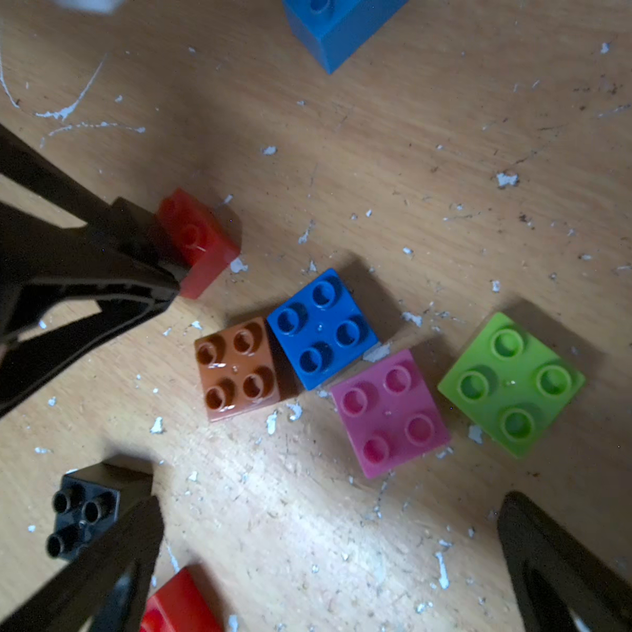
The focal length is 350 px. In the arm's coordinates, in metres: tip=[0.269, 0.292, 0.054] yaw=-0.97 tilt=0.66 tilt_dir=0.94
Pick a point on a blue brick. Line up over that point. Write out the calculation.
Blue brick: pixel (321, 329)
Where the gripper would land: (352, 469)
Error right in the image ≈ -0.007 m
Error up in the image ≈ 0.050 m
Image right, in the arm's axes = (cos(yaw), sin(yaw)) = (cos(-0.97), sin(-0.97)) = (0.565, -0.825)
Image up, in the arm's axes = (-sin(yaw), cos(yaw)) = (0.825, 0.565)
Move = error right · image right + error up · image up = -0.007 · (0.565, -0.825) + 0.050 · (0.825, 0.565) = (0.037, 0.034) m
New position = tip + move = (0.269, 0.292) + (0.037, 0.034) = (0.306, 0.326) m
Distance to move = √(0.037² + 0.034²) = 0.050 m
Already lined up (within 0.02 m)? 0.050 ≥ 0.02, so no
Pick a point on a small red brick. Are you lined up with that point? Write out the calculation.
Small red brick: pixel (200, 240)
Where the gripper would land: (352, 469)
Error right in the image ≈ -0.057 m
Error up in the image ≈ 0.084 m
Image right, in the arm's axes = (cos(yaw), sin(yaw)) = (cos(-0.97), sin(-0.97)) = (0.565, -0.825)
Image up, in the arm's axes = (-sin(yaw), cos(yaw)) = (0.825, 0.565)
Move = error right · image right + error up · image up = -0.057 · (0.565, -0.825) + 0.084 · (0.825, 0.565) = (0.037, 0.094) m
New position = tip + move = (0.269, 0.292) + (0.037, 0.094) = (0.306, 0.386) m
Distance to move = √(0.037² + 0.094²) = 0.101 m
Lined up (within 0.02 m)? 0.101 ≥ 0.02, so no
